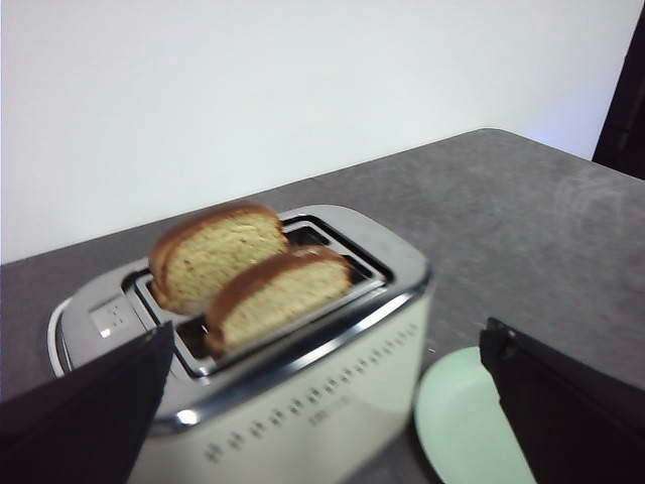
Q: Suppose the planner mirrors the frame horizontally. Which side, left or right, holds the plate located at x=467, y=438?
(A) left
(B) right
A: (A)
Q: Which half of the frame is the worse place to drop a tool that must not touch the part of the plate located at x=467, y=438, left or right?
(A) right
(B) left
A: (A)
